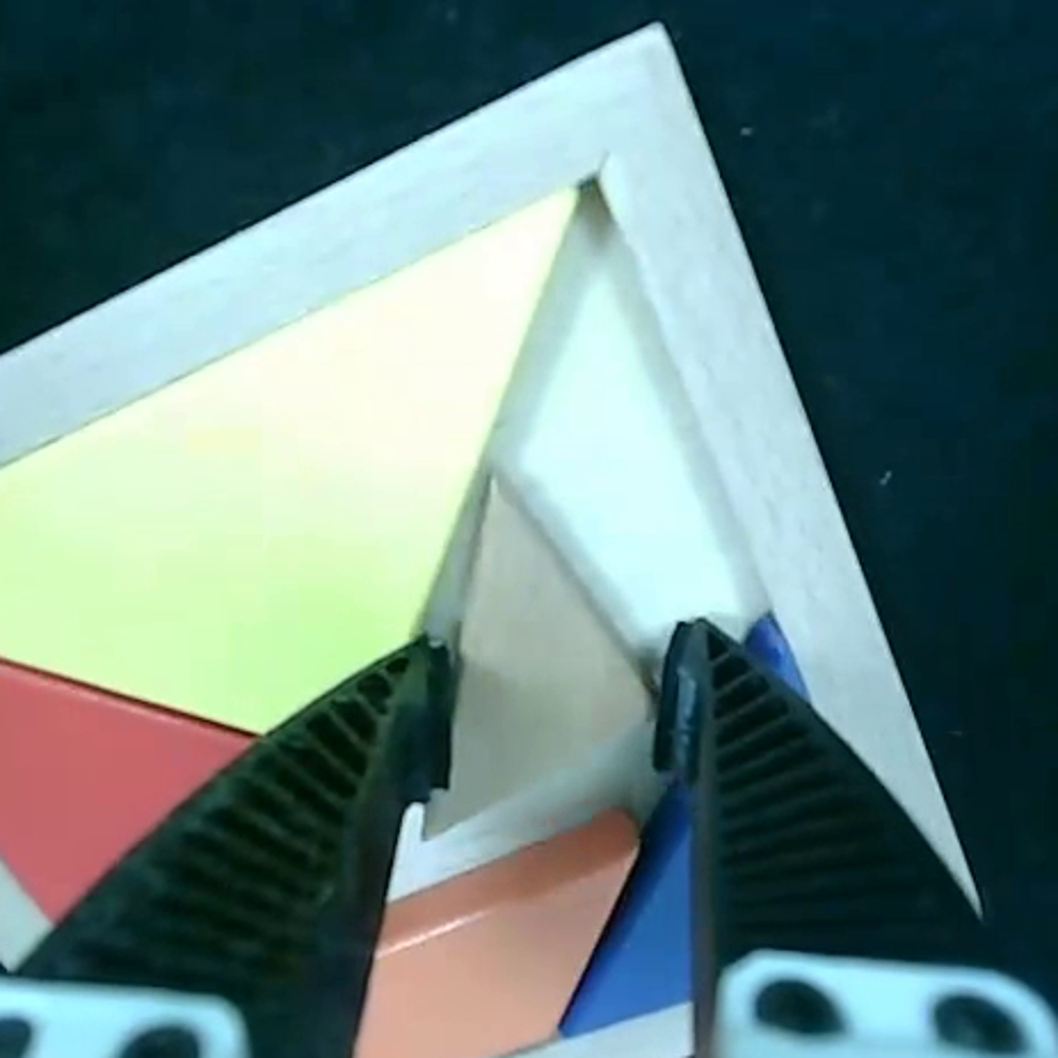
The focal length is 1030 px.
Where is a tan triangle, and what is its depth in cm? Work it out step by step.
Pixel: (551, 686)
Opposite edges: (462, 657), (648, 692)
Apparent span = √((648 - 462)² + (692 - 657)²) = 189 px
Physical span ≈ 2.5 cm
Distance = focal length × physical span / apparent span = 1030 × 2.5 / 189 = 13.6 cm
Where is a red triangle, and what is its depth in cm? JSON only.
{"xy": [65, 771], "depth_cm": 13.5}
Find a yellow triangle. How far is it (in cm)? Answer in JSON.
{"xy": [227, 542], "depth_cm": 12.2}
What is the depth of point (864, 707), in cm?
13.2
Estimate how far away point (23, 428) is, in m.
0.115
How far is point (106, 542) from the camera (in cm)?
12.2
